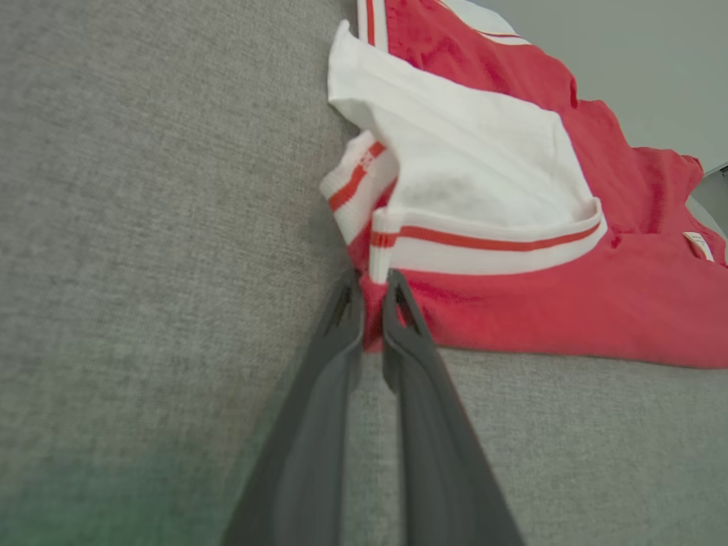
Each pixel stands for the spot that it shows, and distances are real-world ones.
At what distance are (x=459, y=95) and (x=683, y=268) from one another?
0.701ft

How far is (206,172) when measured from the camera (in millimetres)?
102

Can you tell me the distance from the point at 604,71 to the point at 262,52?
0.793 meters

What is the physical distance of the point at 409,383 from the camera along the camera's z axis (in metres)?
0.074

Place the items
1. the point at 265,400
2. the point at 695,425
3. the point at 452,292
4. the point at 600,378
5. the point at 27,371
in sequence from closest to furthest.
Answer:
1. the point at 27,371
2. the point at 265,400
3. the point at 452,292
4. the point at 600,378
5. the point at 695,425

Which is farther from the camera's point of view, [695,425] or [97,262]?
[695,425]

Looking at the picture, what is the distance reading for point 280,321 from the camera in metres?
0.098

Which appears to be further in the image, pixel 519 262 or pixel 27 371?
pixel 519 262

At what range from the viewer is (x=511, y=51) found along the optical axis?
25.6 cm

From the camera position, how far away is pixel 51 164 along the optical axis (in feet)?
0.272

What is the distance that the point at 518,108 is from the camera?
0.596 ft

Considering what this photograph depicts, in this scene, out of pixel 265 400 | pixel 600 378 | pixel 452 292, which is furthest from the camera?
pixel 600 378

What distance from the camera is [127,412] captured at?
75 millimetres

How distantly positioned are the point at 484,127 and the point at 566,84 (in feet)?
0.577

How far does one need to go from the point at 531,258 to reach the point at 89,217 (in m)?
0.142

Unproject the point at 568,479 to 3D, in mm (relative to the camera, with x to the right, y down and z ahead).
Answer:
(73, 74, 132)

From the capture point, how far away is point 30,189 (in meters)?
0.079

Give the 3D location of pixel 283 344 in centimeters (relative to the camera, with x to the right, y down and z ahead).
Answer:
(-2.1, 1.9, 9.6)

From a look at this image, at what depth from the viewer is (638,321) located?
18.7 cm

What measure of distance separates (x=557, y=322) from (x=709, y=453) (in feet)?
0.466

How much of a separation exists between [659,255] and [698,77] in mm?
741

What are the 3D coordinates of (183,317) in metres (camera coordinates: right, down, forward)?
(-0.042, 0.010, 0.086)

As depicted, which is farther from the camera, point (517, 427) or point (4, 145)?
point (517, 427)
